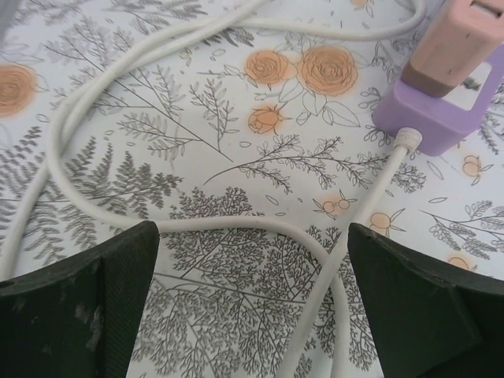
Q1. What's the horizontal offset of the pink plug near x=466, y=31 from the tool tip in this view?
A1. 88mm right

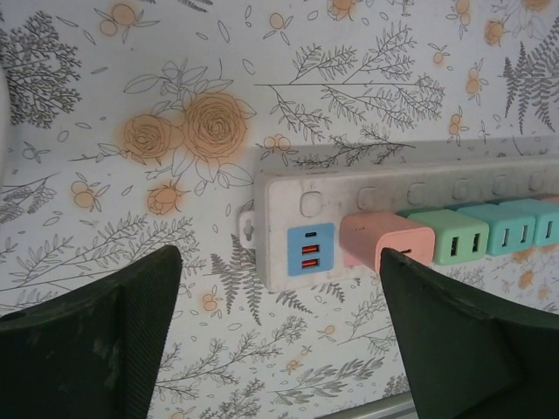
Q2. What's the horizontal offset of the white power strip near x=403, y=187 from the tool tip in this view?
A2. 87mm right

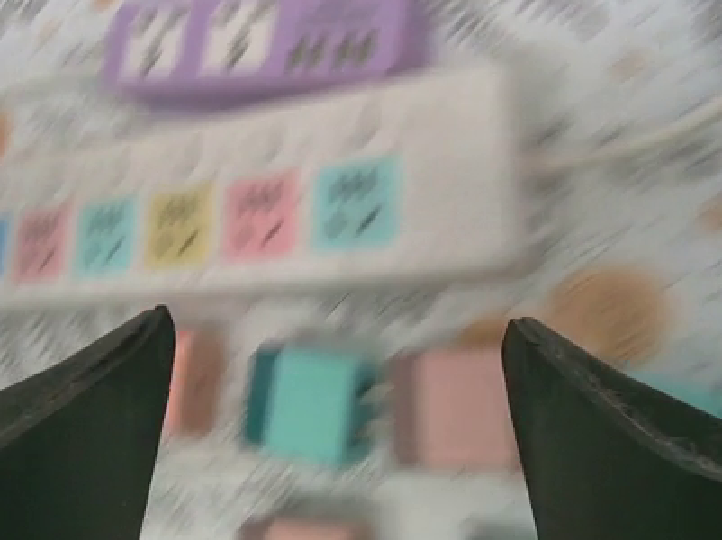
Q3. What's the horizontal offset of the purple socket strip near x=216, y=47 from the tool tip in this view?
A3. 57mm left

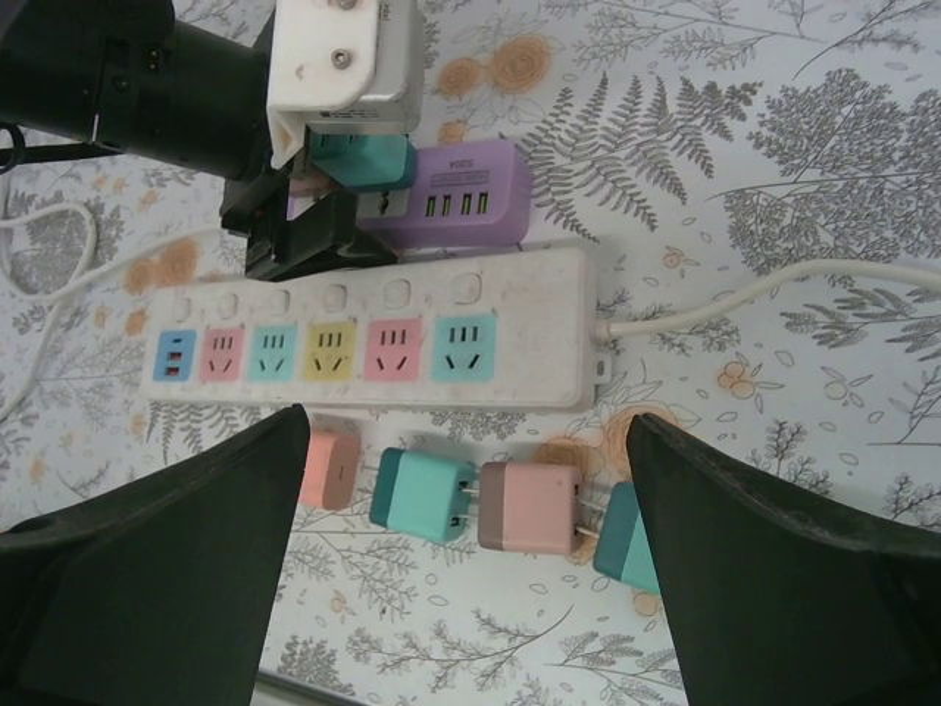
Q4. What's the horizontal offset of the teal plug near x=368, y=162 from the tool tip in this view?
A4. 55mm left

